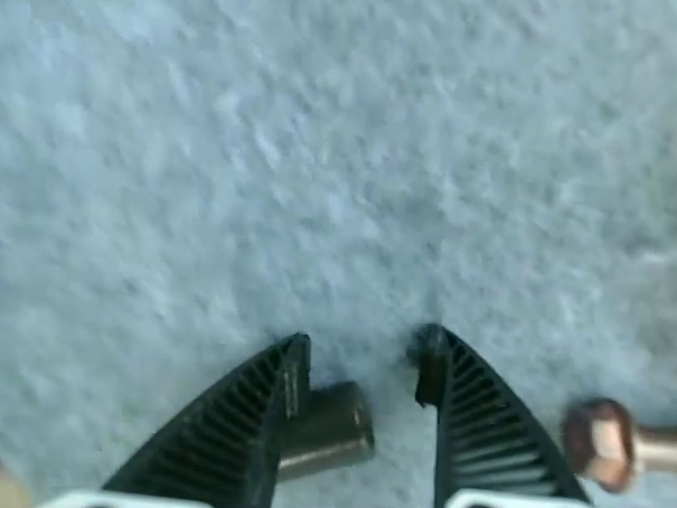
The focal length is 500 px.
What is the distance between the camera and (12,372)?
14.1cm

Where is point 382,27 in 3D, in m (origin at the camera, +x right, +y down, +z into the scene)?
(0.010, -0.051, 0.114)

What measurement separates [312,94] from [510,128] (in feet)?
0.155

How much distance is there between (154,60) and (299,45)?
0.111 ft

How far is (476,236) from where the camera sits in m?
0.126

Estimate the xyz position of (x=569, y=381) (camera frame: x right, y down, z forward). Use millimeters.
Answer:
(62, 34, 136)

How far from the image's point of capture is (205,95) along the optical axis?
0.120 m

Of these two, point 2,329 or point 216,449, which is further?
point 2,329

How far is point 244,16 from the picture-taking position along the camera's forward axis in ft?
0.378

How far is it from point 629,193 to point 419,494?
0.101 m

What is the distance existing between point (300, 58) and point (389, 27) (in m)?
0.021

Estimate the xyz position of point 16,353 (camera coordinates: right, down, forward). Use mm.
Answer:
(-88, 27, 140)

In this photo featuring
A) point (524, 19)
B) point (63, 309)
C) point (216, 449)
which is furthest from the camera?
point (63, 309)

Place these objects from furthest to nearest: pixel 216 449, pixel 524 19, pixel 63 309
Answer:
pixel 63 309 → pixel 524 19 → pixel 216 449

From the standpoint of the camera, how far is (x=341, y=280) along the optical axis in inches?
5.16

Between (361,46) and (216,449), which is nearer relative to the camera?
(216,449)

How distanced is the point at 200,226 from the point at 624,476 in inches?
4.91

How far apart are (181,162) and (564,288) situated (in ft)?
0.332

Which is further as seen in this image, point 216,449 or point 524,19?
point 524,19

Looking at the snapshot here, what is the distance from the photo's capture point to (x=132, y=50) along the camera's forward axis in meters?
0.119

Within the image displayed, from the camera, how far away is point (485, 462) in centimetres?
8.3

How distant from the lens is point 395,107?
11.9 cm

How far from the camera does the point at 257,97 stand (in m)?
0.119
